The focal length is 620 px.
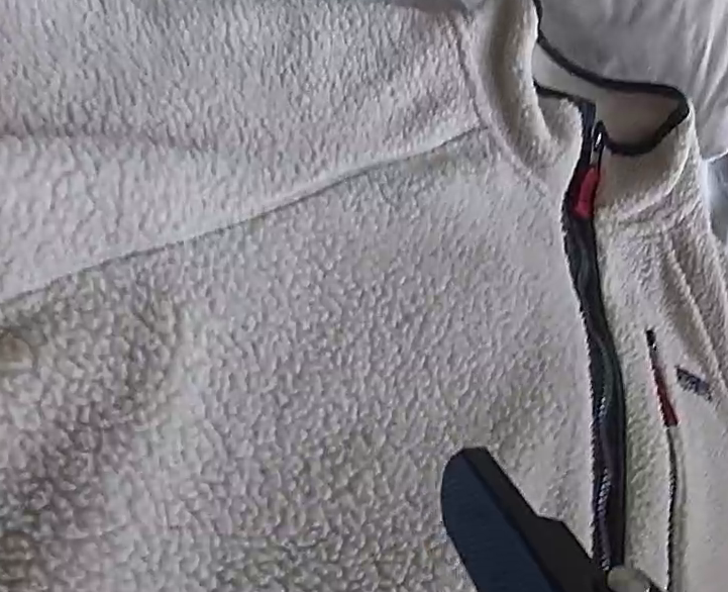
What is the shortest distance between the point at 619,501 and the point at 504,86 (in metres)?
0.227

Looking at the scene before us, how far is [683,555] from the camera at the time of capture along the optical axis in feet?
0.879

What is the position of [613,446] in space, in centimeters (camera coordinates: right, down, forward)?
(12.3, 6.9, 27.7)

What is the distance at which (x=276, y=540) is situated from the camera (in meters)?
0.166

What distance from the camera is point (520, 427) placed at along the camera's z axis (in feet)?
0.802

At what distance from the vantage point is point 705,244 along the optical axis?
38.9 cm

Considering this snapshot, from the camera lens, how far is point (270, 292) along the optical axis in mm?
217

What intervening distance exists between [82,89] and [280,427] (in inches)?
6.12

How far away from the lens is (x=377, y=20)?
32.0 cm

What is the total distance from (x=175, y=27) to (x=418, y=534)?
0.243m

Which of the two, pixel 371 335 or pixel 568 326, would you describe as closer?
pixel 371 335

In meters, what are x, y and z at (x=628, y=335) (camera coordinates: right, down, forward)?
(0.151, 0.022, 0.328)

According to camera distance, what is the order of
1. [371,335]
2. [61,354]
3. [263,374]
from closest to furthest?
[61,354]
[263,374]
[371,335]

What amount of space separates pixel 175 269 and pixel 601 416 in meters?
0.208

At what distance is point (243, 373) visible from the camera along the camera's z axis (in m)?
0.195

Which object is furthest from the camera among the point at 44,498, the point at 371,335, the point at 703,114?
the point at 703,114

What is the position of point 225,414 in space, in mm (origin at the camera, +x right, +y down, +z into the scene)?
(-42, 36, 184)

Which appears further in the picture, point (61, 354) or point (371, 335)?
point (371, 335)

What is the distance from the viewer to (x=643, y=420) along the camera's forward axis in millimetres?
296

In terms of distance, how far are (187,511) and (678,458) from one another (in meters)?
0.267

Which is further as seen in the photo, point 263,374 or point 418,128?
point 418,128

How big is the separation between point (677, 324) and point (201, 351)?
0.314 meters

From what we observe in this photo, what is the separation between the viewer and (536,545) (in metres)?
0.088
